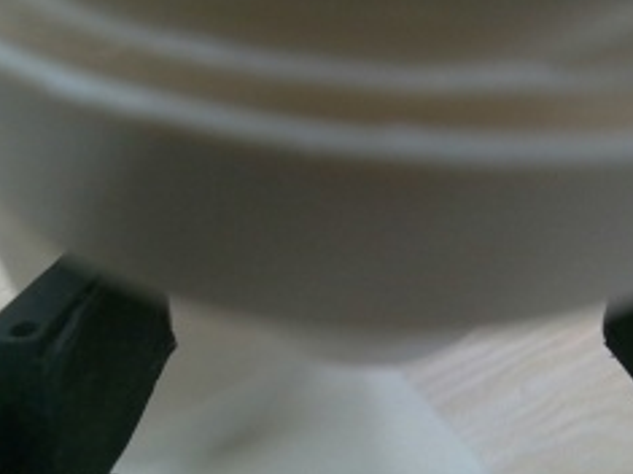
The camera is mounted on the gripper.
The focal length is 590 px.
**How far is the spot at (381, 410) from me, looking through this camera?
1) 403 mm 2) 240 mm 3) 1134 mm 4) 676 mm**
2)

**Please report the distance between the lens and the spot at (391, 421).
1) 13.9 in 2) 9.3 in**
2)

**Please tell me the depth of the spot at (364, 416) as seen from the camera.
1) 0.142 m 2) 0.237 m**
2)

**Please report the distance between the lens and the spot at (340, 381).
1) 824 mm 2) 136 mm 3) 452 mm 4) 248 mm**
4)

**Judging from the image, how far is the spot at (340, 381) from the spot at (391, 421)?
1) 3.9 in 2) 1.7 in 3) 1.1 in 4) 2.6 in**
3)

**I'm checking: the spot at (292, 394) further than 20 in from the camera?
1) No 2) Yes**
1)

